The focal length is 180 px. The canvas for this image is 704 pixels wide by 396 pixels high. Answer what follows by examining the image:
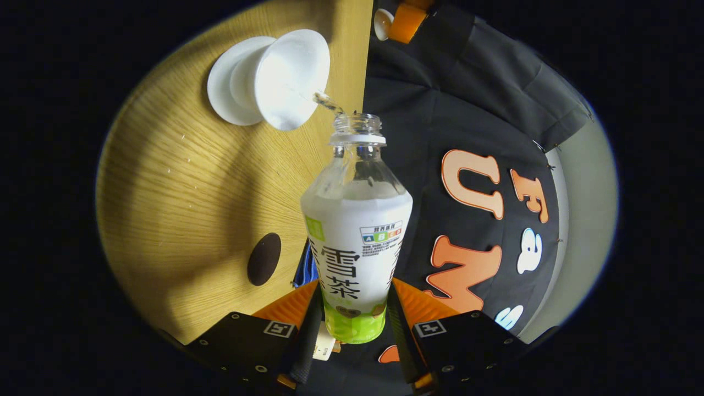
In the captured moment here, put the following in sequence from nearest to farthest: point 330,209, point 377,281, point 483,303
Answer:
point 330,209 → point 377,281 → point 483,303

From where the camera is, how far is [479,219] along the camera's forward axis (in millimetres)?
510

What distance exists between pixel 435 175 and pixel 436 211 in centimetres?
14.0

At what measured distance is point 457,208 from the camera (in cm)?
52.2

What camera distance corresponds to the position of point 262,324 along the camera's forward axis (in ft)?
0.195

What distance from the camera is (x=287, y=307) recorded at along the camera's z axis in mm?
89

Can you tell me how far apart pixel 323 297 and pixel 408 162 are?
553 mm

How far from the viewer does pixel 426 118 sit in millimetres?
613

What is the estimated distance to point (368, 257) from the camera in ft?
0.262

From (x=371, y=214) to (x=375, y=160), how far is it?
0.033 meters

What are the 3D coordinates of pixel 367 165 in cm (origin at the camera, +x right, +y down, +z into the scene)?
(0.6, -2.0, 8.2)

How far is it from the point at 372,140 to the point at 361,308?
0.379 feet

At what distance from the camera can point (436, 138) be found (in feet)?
1.954

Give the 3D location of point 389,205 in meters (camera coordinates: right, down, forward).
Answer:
(0.015, 0.001, 0.072)

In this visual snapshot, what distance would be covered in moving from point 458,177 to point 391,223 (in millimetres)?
611

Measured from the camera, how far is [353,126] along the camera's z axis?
3.05 inches

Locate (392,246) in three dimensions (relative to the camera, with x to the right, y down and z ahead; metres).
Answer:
(0.019, 0.024, 0.083)

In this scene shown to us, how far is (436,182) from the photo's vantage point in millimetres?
548

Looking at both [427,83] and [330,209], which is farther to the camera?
[427,83]

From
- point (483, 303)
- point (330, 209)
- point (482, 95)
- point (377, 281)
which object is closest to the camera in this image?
point (330, 209)

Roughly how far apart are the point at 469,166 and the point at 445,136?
0.553 feet

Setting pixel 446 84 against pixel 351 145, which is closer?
pixel 351 145
